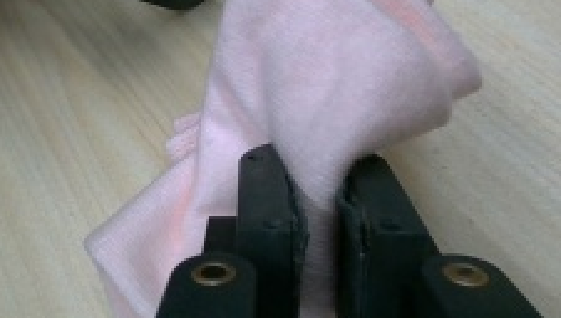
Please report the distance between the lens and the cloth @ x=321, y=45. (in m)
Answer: 0.088
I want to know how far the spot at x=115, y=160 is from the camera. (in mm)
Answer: 154
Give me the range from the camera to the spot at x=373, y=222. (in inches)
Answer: 3.0
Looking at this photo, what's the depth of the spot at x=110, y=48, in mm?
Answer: 171
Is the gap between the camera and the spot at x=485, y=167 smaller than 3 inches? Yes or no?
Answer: no
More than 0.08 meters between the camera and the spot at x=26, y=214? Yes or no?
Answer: yes
